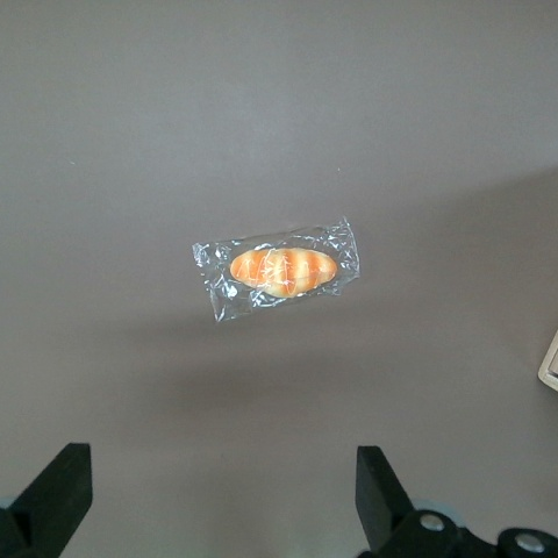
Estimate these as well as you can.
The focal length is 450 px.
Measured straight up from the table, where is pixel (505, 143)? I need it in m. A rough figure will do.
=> 0.00 m
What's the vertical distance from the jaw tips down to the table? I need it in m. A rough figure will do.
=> 0.42 m
